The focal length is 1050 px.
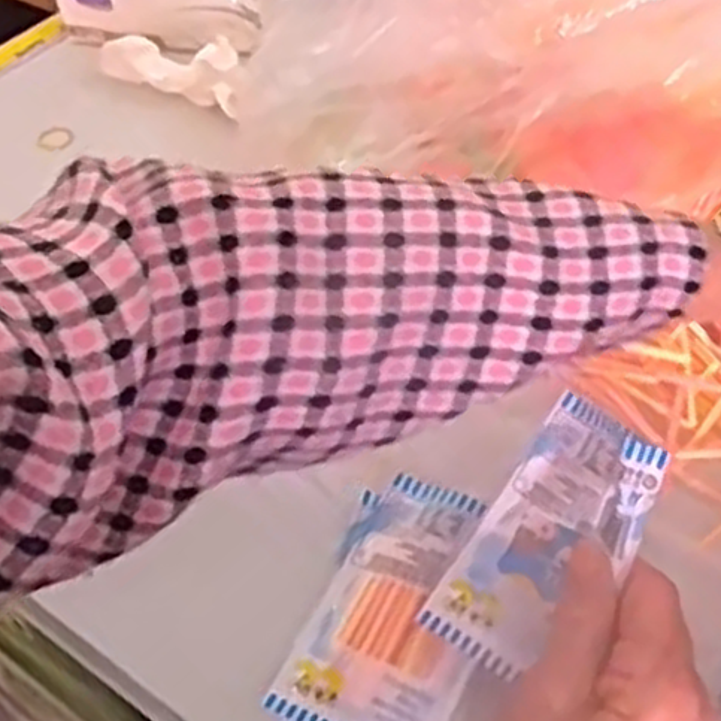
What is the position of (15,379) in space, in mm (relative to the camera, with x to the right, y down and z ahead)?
(-77, 3, 256)

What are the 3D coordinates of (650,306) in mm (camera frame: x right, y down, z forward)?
(97, -18, 342)

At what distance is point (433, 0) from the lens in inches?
18.36

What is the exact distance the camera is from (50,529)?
280 mm

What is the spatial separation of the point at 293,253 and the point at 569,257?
91mm

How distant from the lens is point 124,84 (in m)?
0.64

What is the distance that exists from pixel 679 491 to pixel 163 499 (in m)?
0.23

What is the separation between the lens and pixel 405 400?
34.2 centimetres

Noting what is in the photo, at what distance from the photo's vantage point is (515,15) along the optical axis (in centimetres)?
46.1

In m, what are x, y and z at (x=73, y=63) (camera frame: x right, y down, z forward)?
(-0.174, -0.185, 0.665)

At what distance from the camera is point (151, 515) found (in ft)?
1.07

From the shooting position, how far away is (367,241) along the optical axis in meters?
0.32

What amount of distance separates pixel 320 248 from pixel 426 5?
0.665 feet

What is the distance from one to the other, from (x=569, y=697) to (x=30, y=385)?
0.641ft

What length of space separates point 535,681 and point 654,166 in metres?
0.27

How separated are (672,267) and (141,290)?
16.7 cm

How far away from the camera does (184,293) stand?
1.012 ft

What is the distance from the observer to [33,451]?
271 mm
